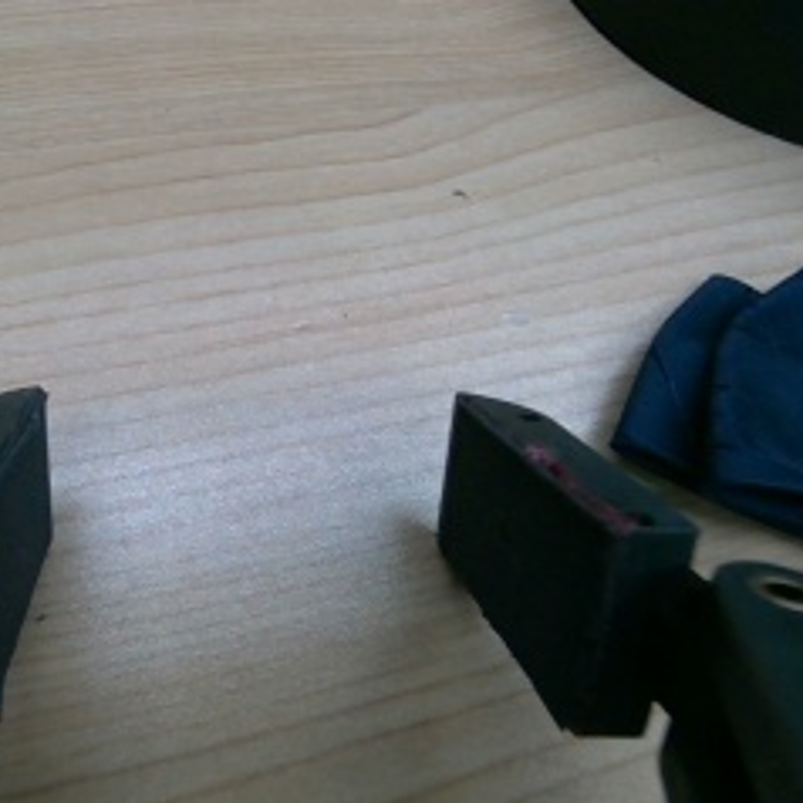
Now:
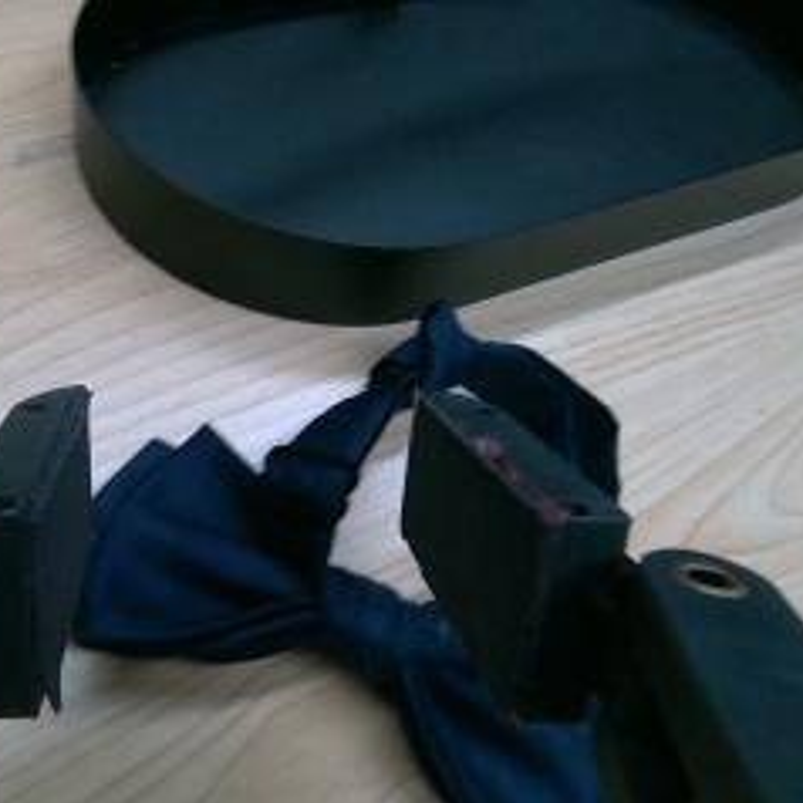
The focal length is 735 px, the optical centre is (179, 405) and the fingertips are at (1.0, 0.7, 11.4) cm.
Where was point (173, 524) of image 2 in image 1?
out of view
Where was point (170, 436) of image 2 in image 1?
[740, 276]
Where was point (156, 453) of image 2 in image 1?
[734, 292]
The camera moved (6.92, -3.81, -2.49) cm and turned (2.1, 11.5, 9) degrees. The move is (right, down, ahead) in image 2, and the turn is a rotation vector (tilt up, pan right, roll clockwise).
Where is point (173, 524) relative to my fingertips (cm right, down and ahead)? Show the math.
Same point in image 1: out of view, so can't triangulate
Estimated depth ≈ 14.8 cm
Right of the camera = (x − centre x) × depth / focal length = (173 − 179) × 14.8 / 735 = -0.1 cm
Down from the camera = (y − centre y) × depth / focal length = (524 − 405) × 14.8 / 735 = 2.4 cm
From the fingertips = (right, down, depth) − fingertips = (-0.1, 2.4, 14.8) − (1.0, 0.7, 11.4) = (-1.1, 1.7, 3.4) cm
Between the fingers? no
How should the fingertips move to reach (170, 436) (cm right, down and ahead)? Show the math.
Same point in image 1: (740, 276)
Lens distortion: small
Corrected for the turn = (740, 276) rotated by (-2.1, -11.5, -9) degrees = (512, 252)
Parallax in x = 512 − 170 = 342 px
Pixels from centre = 512 − 179 = 333 px
Depth = (focal length × move right − pixels from centre × move ahead) / parallax = (735 × 6.92 − 333 × (-2.49)) / 342 = (5086.2 − (-829.17)) / 342 = 5915.37 / 342 = 17.3 cm
Right of the camera = (x − centre x) × depth / focal length = (170 − 179) × 17.3 / 735 = -0.2 cm
Down from the camera = (y − centre y) × depth / focal length = (436 − 405) × 17.3 / 735 = 0.7 cm
From the fingertips = (right, down, depth) − fingertips = (-0.2, 0.7, 17.3) − (1.0, 0.7, 11.4) = (-1.2, 0.0, 5.9) cm
Between the fingers? no
